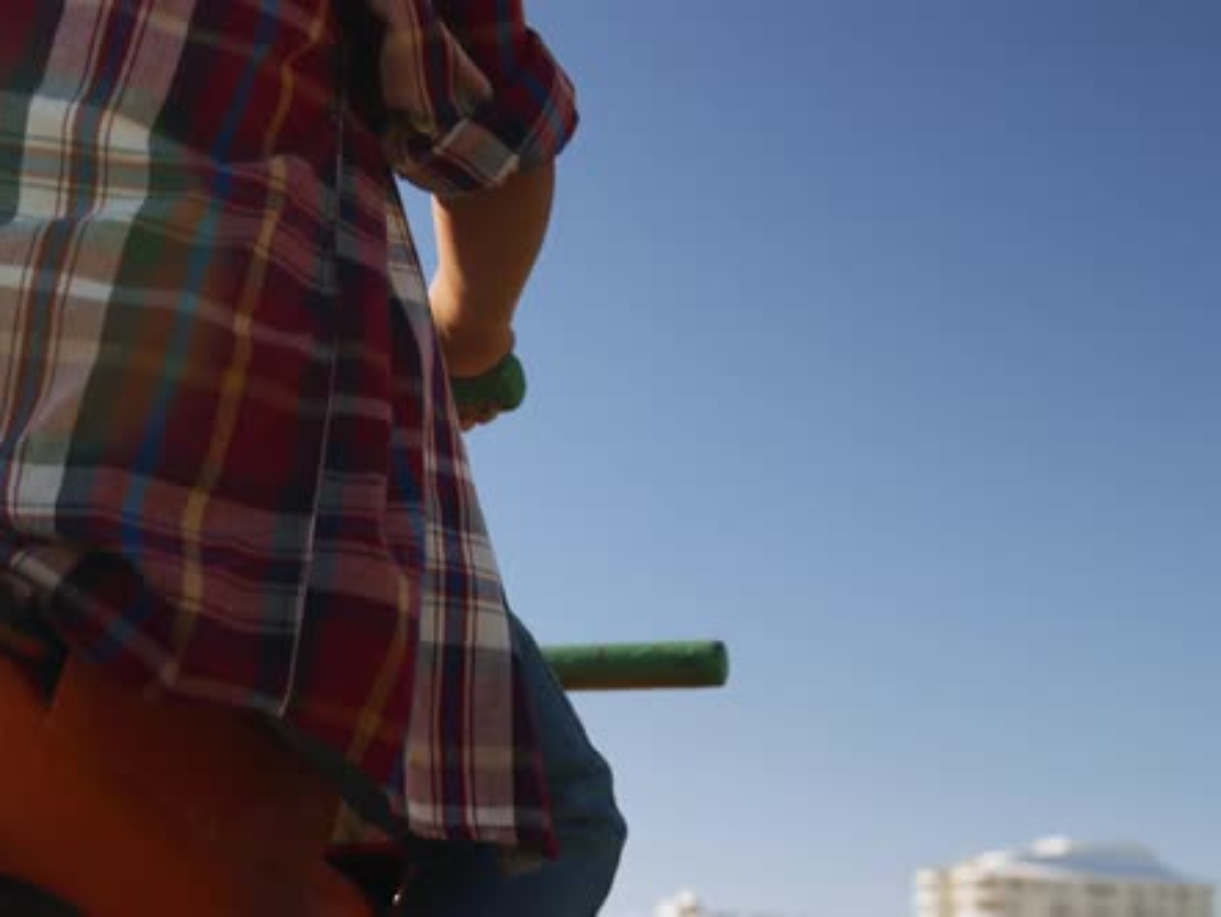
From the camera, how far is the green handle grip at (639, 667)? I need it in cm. 158.4 centimeters
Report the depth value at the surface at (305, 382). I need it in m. 1.150 meters
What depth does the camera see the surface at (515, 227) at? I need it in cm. 136.7 centimeters
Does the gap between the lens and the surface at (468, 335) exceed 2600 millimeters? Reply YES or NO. NO
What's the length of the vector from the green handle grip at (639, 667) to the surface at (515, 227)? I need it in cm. 34.2 centimeters
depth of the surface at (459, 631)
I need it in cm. 120.8 centimeters
